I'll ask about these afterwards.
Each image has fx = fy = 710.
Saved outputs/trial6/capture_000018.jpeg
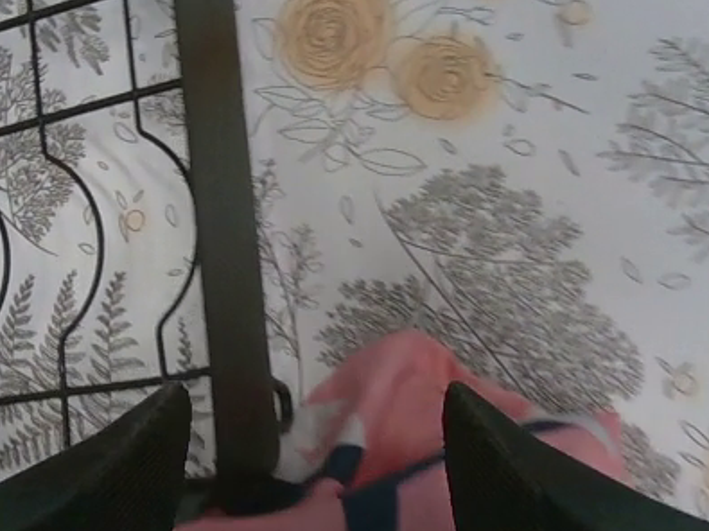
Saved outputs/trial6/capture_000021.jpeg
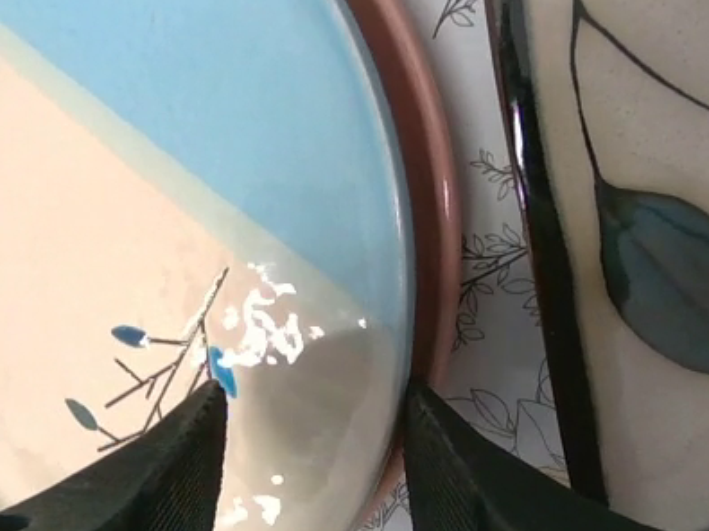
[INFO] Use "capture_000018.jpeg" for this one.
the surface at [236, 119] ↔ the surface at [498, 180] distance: 90 mm
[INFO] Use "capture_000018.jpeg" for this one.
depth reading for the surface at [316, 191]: 233 mm
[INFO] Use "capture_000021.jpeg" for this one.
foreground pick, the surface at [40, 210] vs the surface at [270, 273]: The surface at [270, 273]
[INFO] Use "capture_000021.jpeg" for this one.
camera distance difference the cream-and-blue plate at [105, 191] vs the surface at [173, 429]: 76 mm
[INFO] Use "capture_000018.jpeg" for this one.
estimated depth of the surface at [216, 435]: 229 mm
